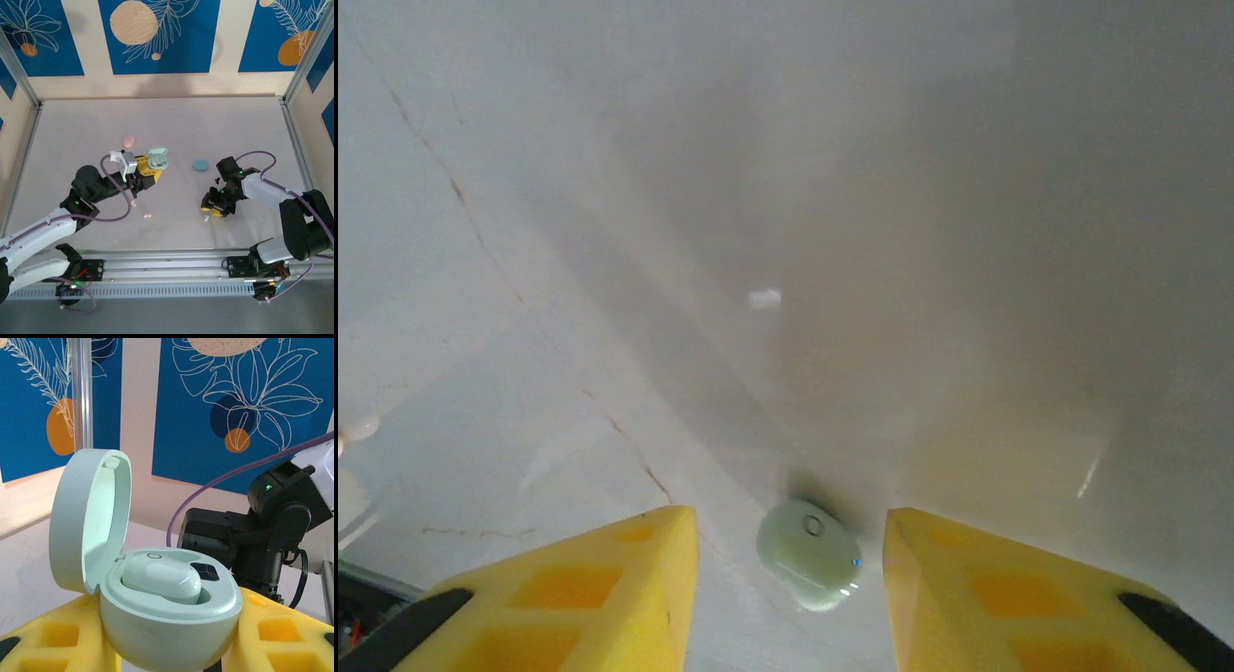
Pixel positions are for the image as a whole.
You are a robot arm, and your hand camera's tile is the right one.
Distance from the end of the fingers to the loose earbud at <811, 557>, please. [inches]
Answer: Around 0.4 in to the loose earbud at <811, 557>.
